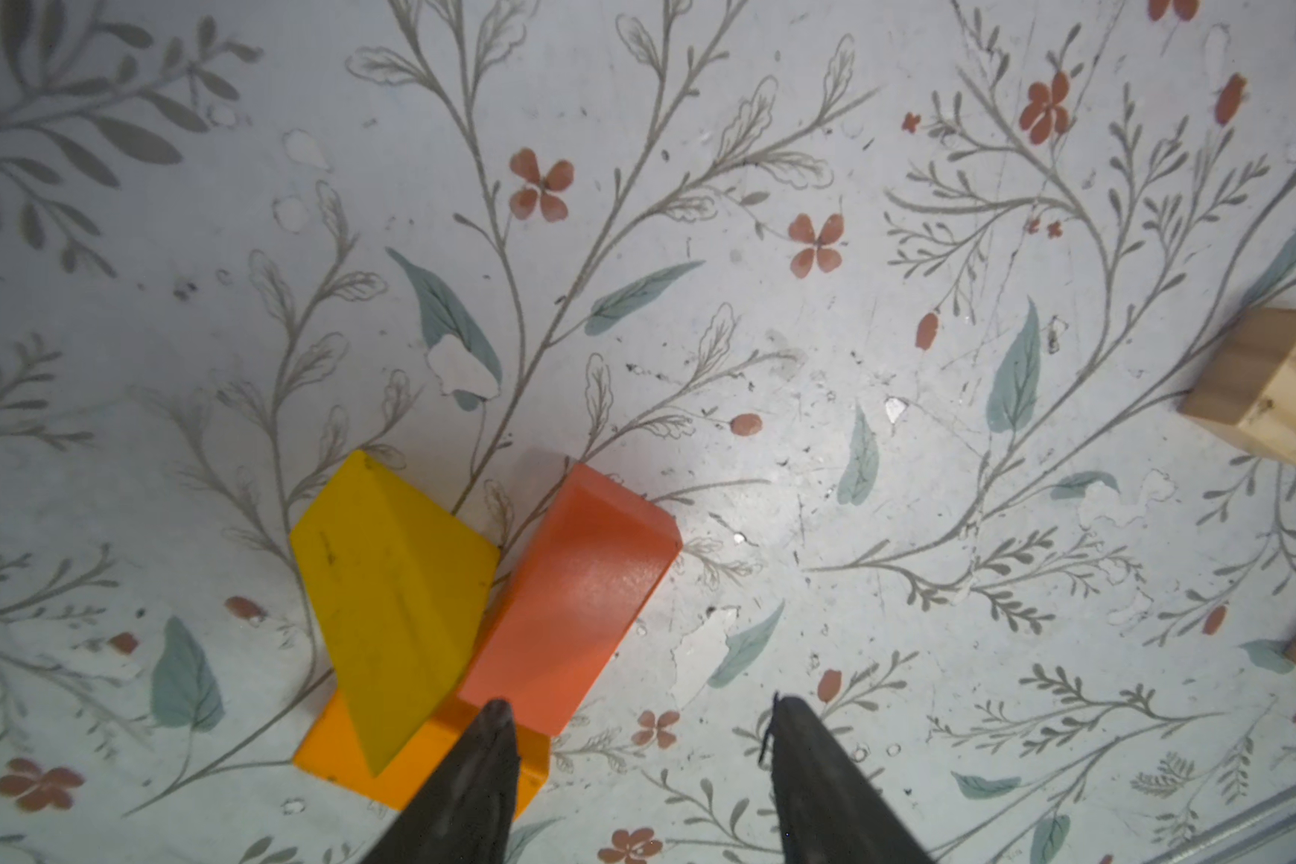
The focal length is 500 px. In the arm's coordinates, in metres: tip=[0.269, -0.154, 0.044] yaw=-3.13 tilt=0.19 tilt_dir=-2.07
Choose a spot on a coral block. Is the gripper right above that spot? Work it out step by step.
Coral block: at (589, 589)
Going straight down, the gripper lands at: (636, 624)
Gap right in the picture ≈ -0.011 m
Gap up in the picture ≈ 0.010 m
Picture right, in the arm's axes = (cos(yaw), sin(yaw)) = (cos(-3.13), sin(-3.13)) = (-1.000, -0.012)
Picture up, in the arm's axes = (-sin(yaw), cos(yaw)) = (0.012, -1.000)
Move = gap right × picture right + gap up × picture up = -0.011 × (-1.000, -0.012) + 0.010 × (0.012, -1.000) = (0.011, -0.010) m
New position = tip + move = (0.269, -0.154) + (0.011, -0.010) = (0.280, -0.164) m
Length of the move = √(0.011² + (-0.010)²) = 0.015 m
Lined up (within 0.02 m)? 0.015 < 0.02, so yes
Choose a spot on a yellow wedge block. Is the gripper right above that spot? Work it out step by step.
Yellow wedge block: at (395, 589)
Going straight down, the gripper lands at: (636, 624)
Gap right in the picture ≈ -0.049 m
Gap up in the picture ≈ 0.020 m
Picture right, in the arm's axes = (cos(yaw), sin(yaw)) = (cos(-3.13), sin(-3.13)) = (-1.000, -0.012)
Picture up, in the arm's axes = (-sin(yaw), cos(yaw)) = (0.012, -1.000)
Move = gap right × picture right + gap up × picture up = -0.049 × (-1.000, -0.012) + 0.020 × (0.012, -1.000) = (0.049, -0.019) m
New position = tip + move = (0.269, -0.154) + (0.049, -0.019) = (0.318, -0.173) m
Length of the move = √(0.049² + (-0.019)²) = 0.053 m
Lined up (within 0.02 m)? 0.053 ≥ 0.02, so no
